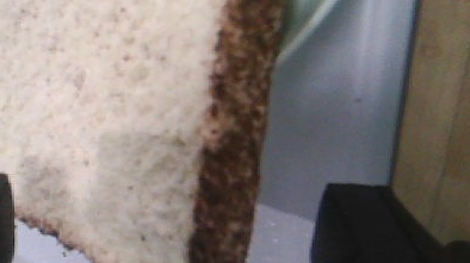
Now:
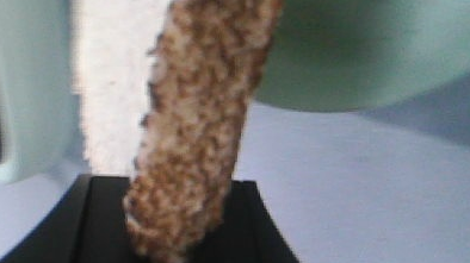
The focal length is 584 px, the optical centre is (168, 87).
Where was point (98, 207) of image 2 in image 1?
on the gripper
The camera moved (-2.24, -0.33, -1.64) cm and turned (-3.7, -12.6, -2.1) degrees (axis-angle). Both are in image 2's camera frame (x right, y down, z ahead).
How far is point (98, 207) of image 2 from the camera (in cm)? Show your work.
Match in image 1: it moves with the camera, so can't triangulate
Depth ≈ 10.1 cm
